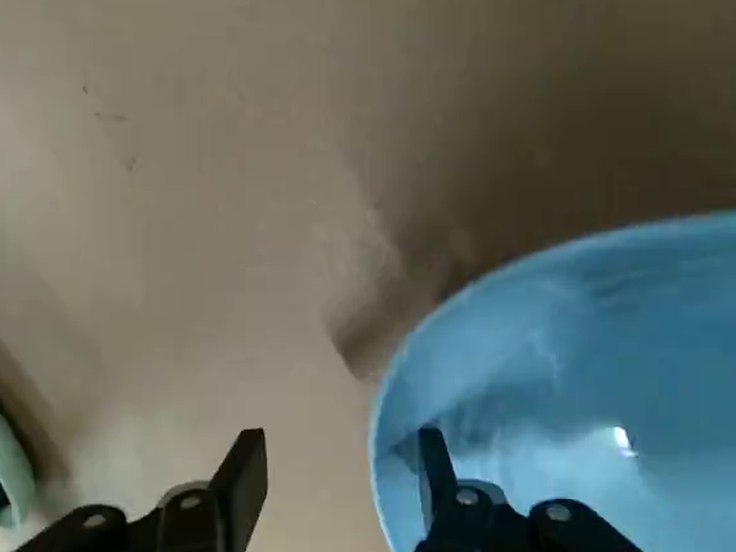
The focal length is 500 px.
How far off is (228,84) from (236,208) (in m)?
0.04

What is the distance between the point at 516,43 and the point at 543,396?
0.08m

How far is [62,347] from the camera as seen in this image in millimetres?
268

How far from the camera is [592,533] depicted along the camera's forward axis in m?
0.09

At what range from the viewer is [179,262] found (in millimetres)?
184

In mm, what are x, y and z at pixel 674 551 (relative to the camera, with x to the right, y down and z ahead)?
(78, 70, 126)

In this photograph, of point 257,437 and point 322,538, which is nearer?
point 257,437

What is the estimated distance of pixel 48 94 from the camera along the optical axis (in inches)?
7.01

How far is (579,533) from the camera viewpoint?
3.70 inches

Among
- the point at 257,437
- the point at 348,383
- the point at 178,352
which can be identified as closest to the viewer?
the point at 257,437

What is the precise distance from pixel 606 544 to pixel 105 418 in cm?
27.4

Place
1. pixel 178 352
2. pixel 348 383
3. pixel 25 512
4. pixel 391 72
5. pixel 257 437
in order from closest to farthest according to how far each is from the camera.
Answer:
pixel 391 72
pixel 257 437
pixel 348 383
pixel 178 352
pixel 25 512

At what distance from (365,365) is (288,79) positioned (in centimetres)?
8.8

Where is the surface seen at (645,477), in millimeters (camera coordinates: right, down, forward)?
(68, 50, 122)

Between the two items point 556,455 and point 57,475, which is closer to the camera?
point 556,455

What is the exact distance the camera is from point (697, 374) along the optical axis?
0.10 meters

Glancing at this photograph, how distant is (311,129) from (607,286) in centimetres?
8.1

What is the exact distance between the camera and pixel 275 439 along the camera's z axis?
20.6 centimetres

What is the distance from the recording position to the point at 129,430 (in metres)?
0.27

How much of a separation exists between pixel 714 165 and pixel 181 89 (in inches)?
5.37

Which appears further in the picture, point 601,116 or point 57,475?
point 57,475

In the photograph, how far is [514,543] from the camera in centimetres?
9.9

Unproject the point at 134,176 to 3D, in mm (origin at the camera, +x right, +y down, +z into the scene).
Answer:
(-82, -35, 175)
